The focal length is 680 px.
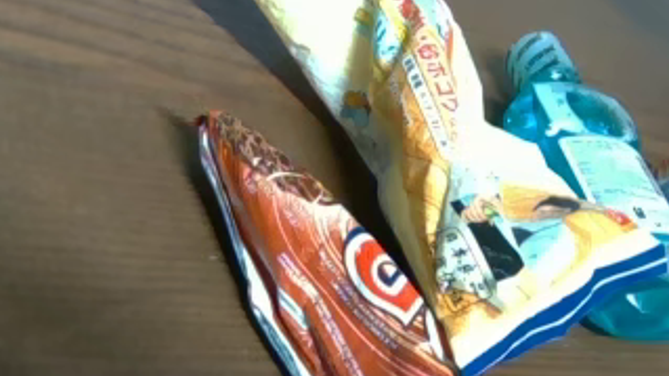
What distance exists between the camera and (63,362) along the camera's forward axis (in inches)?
7.55

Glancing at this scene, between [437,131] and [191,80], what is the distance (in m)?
0.113

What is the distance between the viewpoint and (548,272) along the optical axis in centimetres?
24.6

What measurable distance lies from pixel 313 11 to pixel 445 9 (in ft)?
0.163

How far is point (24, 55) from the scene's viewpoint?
0.256 meters

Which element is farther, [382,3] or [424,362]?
[382,3]

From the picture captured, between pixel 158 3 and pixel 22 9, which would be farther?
pixel 158 3

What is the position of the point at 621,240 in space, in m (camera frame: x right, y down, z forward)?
(0.111, 0.021, 0.274)

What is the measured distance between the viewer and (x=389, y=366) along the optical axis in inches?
8.42

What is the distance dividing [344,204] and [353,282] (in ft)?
0.226

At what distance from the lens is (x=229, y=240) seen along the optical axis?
0.780 feet

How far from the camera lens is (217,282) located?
0.234 metres

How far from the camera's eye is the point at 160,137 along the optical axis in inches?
10.36

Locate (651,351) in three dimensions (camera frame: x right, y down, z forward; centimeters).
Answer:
(14.6, 7.6, 32.3)

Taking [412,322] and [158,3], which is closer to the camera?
[412,322]

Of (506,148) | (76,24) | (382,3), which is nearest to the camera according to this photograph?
(382,3)

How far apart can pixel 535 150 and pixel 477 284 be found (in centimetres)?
11.6

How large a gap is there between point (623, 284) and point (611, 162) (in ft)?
0.254

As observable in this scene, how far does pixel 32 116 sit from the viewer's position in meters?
0.241

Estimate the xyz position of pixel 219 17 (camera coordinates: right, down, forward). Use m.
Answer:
(-0.055, -0.080, 0.325)

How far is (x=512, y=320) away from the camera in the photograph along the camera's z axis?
0.233 m

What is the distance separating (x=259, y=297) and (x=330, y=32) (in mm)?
106

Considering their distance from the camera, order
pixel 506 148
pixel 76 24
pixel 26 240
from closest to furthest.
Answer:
pixel 26 240, pixel 76 24, pixel 506 148
